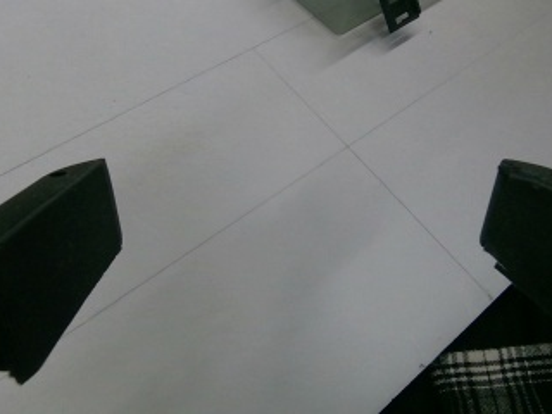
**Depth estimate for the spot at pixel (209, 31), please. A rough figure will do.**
247mm

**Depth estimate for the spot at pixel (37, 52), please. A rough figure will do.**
230mm

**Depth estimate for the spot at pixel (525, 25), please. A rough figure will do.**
267mm

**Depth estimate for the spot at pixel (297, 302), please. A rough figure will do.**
177mm

